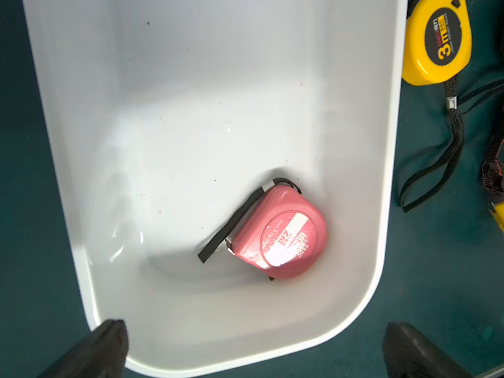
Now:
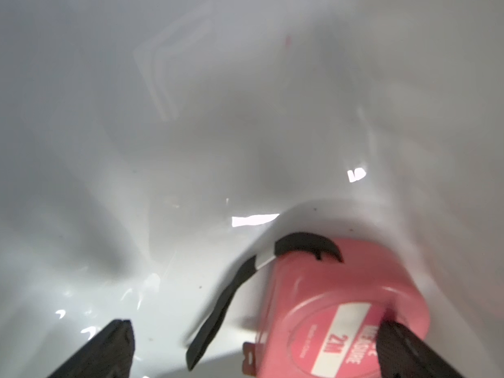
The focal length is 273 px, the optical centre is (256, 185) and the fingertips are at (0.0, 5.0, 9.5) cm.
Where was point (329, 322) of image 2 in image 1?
[288, 221]
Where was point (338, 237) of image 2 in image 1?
[296, 182]
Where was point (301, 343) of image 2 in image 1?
[270, 232]
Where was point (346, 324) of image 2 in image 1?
[294, 226]
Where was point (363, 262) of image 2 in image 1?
[304, 196]
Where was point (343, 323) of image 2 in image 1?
[292, 225]
